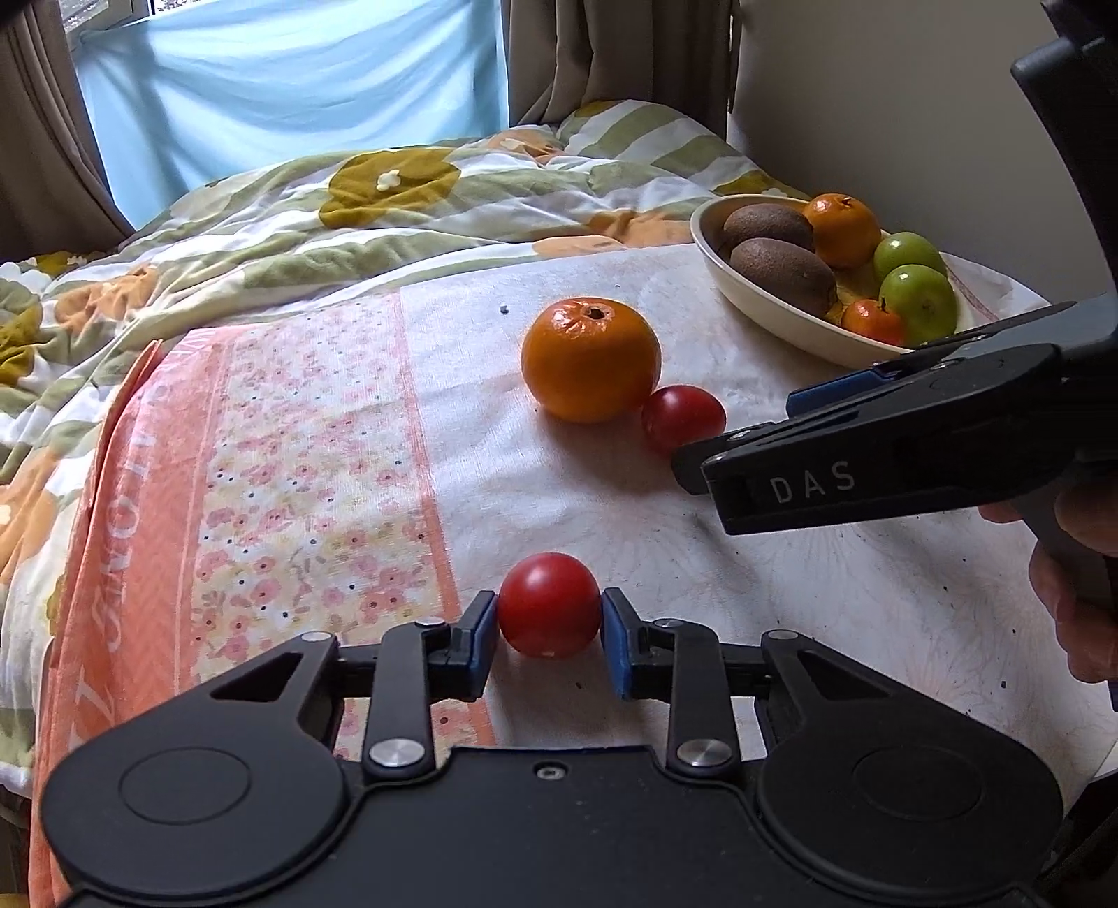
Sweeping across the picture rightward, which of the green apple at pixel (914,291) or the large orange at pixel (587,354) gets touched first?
The large orange.
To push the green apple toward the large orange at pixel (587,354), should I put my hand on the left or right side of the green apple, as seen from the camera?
Right.
